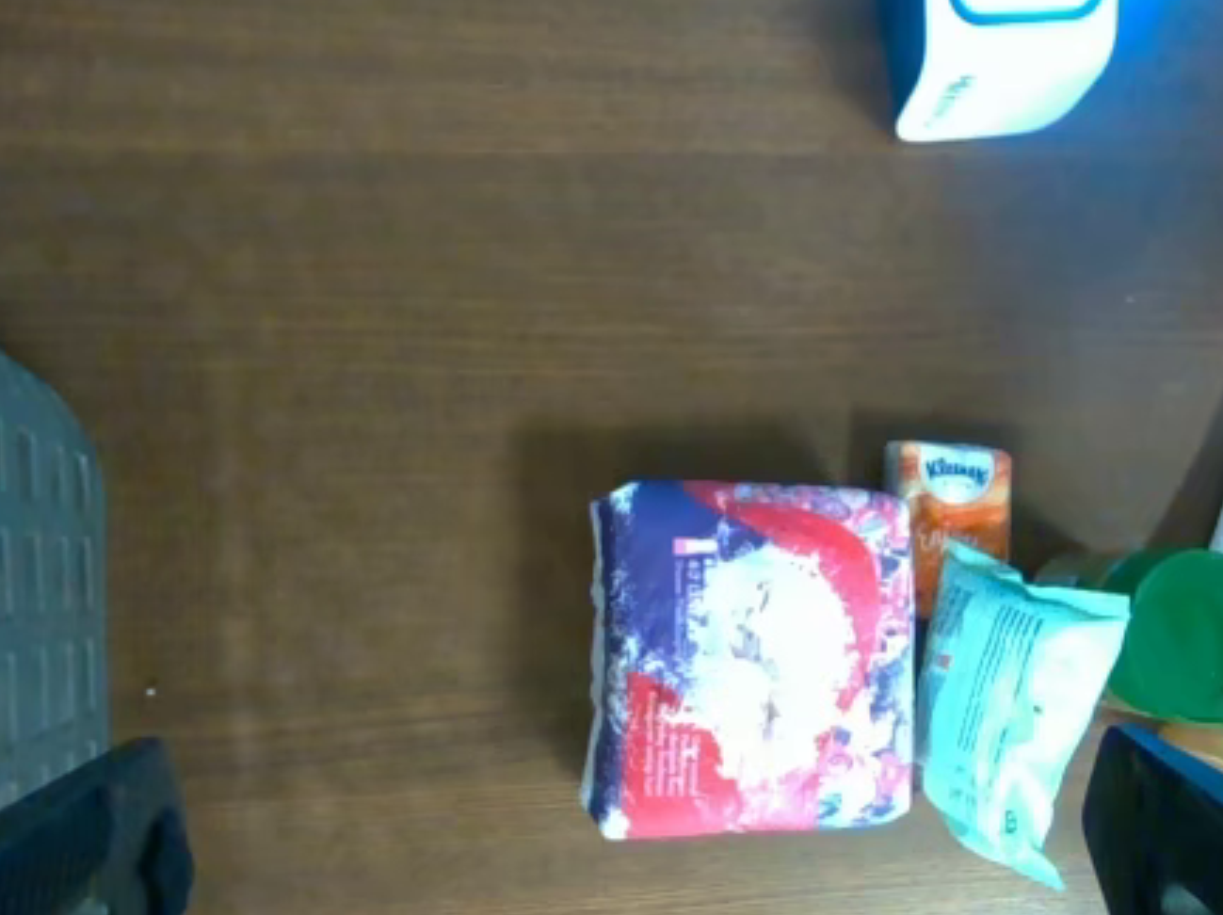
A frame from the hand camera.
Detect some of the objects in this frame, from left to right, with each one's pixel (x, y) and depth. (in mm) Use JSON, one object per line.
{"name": "pink plastic-wrapped pack", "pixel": [752, 656], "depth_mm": 343}
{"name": "orange small box", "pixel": [961, 492], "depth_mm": 399}
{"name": "light blue packet", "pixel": [1012, 676], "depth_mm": 355}

